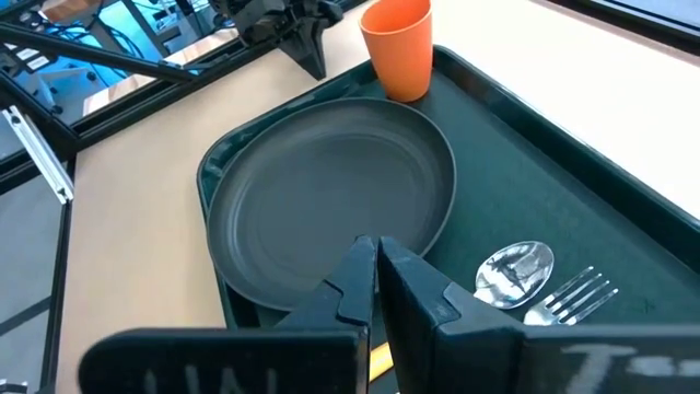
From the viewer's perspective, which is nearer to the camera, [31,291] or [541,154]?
[541,154]

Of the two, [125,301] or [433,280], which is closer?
[433,280]

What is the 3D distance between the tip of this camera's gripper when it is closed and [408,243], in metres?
0.228

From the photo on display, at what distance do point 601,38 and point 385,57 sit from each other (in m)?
0.281

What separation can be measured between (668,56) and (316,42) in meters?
0.416

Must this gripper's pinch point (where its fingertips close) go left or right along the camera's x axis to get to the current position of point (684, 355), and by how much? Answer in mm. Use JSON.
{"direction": "right", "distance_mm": 22}

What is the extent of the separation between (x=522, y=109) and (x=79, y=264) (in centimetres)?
57.0

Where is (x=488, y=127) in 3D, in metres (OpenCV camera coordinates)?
(0.156, -0.078, 0.391)

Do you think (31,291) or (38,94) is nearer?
(31,291)

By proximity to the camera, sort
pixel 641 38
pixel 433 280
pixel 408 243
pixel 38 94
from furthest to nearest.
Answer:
pixel 38 94 > pixel 641 38 > pixel 408 243 > pixel 433 280

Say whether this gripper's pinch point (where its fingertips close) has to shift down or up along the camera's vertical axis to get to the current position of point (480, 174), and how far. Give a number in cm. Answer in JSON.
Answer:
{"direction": "up", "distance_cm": 4.3}

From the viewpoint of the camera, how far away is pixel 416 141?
394 mm

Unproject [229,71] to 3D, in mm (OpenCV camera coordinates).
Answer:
(-212, -227, 634)

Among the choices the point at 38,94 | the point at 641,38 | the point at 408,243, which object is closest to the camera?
the point at 408,243

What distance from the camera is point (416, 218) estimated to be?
0.344 metres

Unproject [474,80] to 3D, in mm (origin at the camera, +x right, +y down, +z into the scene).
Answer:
(154, -143, 430)

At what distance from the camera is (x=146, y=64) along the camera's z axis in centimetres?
58.5

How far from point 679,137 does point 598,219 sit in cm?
13.3

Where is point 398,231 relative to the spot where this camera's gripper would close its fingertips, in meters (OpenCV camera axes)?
(0.038, 0.013, 0.232)

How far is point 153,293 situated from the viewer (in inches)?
15.60

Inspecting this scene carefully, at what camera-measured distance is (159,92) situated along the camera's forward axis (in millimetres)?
644

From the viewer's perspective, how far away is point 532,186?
34.3cm

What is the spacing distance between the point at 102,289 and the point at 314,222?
0.903ft

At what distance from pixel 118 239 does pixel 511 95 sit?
1.691 feet

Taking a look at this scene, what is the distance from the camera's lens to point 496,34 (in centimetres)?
50.1

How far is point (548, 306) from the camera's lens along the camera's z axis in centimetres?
28.1

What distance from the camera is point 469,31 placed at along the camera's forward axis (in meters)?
0.522
